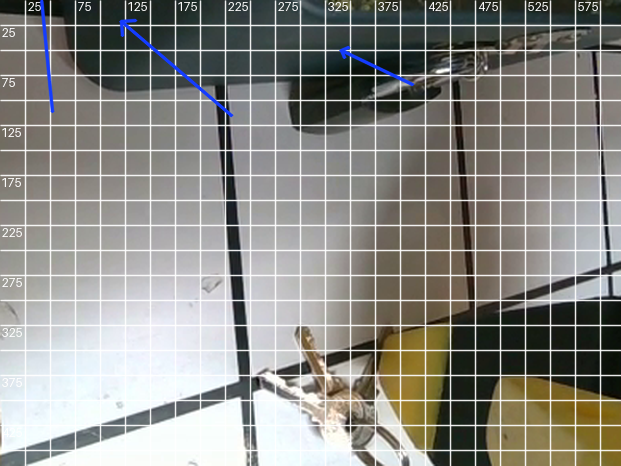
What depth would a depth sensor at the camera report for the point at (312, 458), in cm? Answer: Roughly 19.0 cm.
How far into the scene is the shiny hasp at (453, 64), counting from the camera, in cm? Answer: Roughly 15.0 cm.
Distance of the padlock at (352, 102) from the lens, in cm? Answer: Roughly 16.1 cm.
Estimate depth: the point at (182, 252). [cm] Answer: Roughly 15.9 cm.
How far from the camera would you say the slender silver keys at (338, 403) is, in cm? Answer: Roughly 19.5 cm.
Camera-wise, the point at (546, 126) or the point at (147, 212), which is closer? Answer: The point at (147, 212).
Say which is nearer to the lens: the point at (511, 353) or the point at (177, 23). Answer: The point at (177, 23).
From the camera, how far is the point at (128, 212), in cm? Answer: Roughly 14.8 cm.
